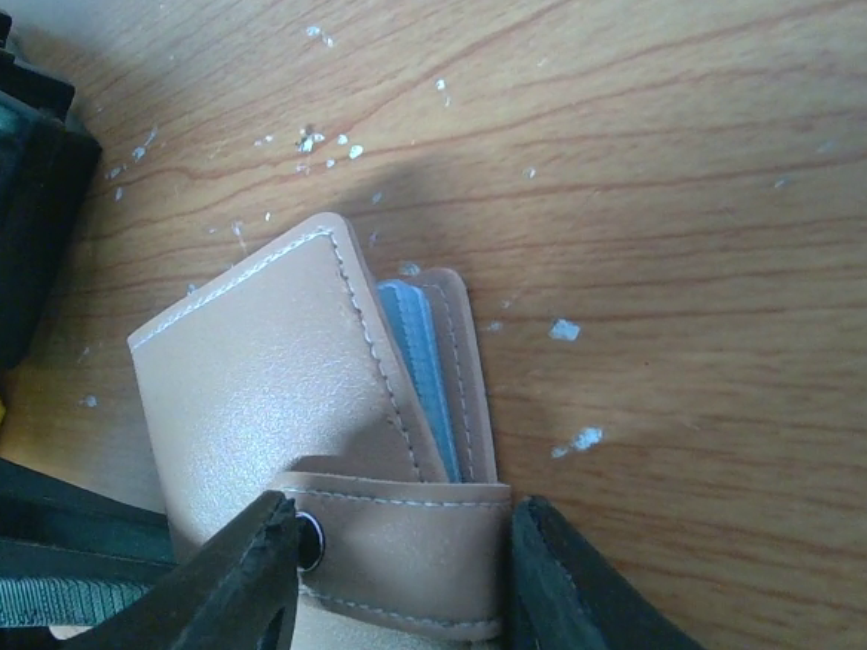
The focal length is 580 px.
Q1. how far to strafe and how far to raise or lower to aim at the leather cover near 275,383
A1. Left by 0.025 m / up by 0.013 m.

Q2. Determine the axial distance between the fingertips and the leather cover near 275,383.
A2. About 0.021 m.

Q3. In this image, how far are the gripper's fingertips from the strap near 414,557?
A3. About 0.009 m.

